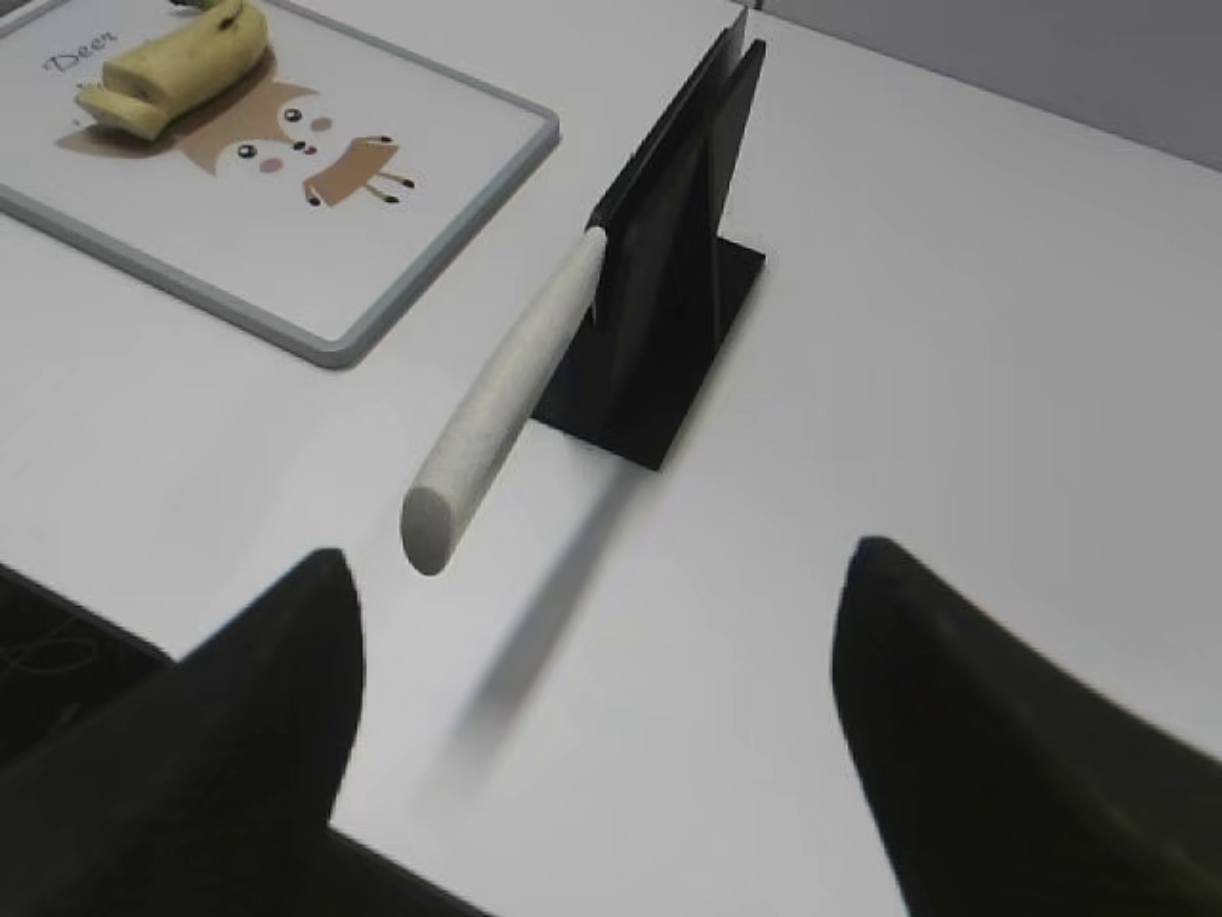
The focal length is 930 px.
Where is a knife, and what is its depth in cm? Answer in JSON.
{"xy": [503, 398], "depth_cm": 28.8}
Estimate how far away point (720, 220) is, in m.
0.495
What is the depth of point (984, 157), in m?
0.592
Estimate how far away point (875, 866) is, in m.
0.335
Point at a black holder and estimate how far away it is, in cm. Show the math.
Location: (669, 287)
Opposite edges: (583, 437), (763, 61)
Size in pixels = sqrt((763 - 583)^2 + (437 - 61)^2) = 417 px
True size: about 18.9 cm
Distance = focal length * true size / size in pixels = 930 * 18.9 / 417 = 42.2 cm
